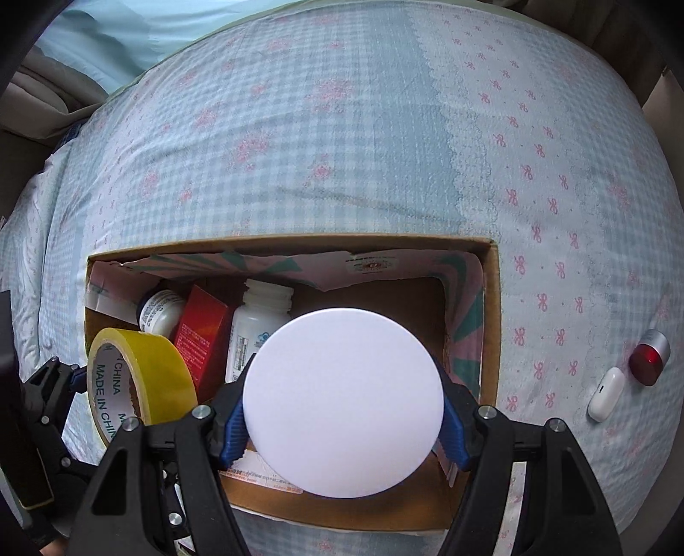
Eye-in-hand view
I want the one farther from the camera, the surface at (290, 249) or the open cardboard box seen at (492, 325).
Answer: The surface at (290, 249)
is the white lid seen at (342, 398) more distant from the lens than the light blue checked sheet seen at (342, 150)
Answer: Nope
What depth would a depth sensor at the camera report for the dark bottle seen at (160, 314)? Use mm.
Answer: Approx. 186 millimetres
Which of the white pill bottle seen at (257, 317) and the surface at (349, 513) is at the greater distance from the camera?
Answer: The white pill bottle seen at (257, 317)
